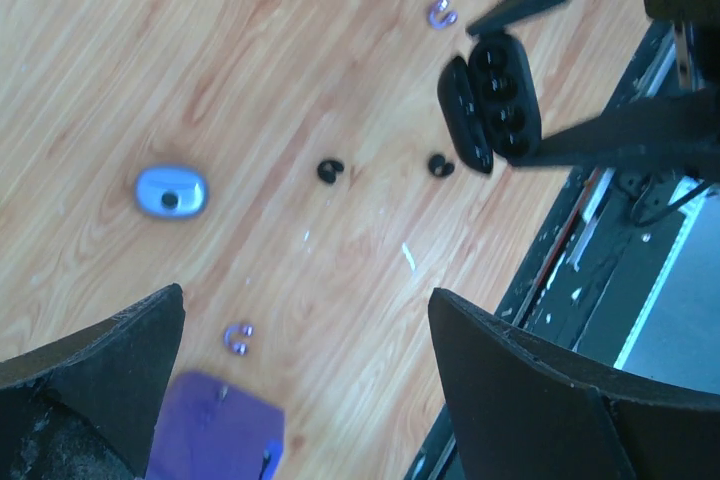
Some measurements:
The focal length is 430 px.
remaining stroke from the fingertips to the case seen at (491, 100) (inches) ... 4.4
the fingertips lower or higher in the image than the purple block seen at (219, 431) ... higher
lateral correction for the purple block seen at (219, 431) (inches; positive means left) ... 2.6
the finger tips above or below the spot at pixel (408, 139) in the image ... below
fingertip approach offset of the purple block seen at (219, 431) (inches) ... 0.5
